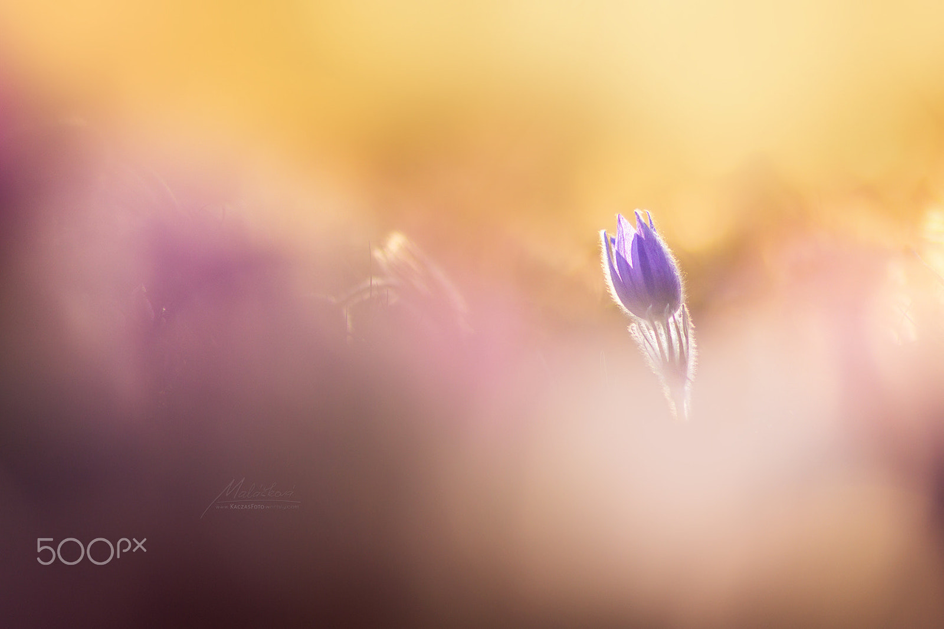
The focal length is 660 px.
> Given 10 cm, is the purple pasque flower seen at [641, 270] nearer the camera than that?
Nope
